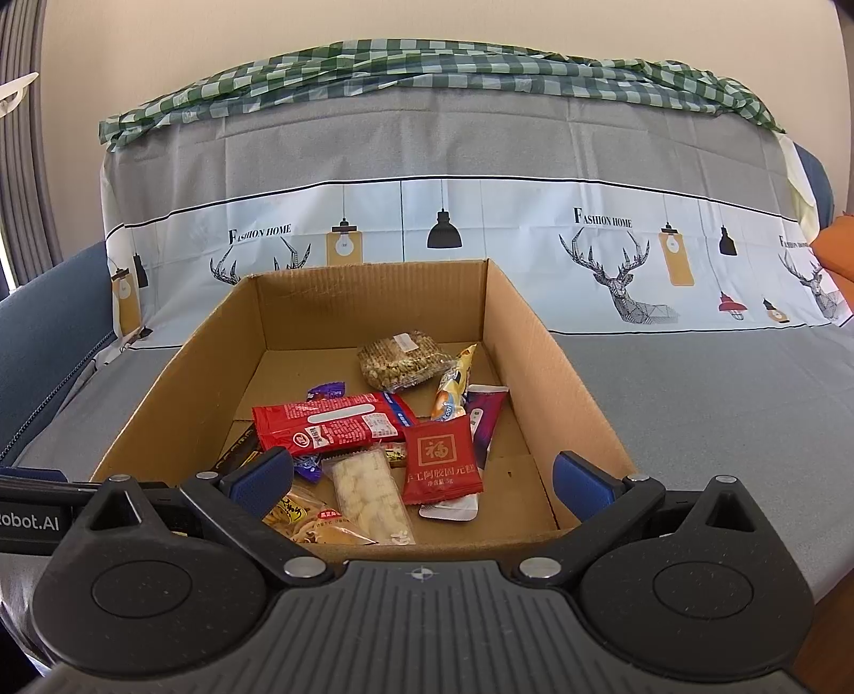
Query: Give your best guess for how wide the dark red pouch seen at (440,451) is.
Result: ~50 mm
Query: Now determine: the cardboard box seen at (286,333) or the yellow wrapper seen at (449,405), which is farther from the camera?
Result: The cardboard box
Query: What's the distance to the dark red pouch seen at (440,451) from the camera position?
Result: ~287 mm
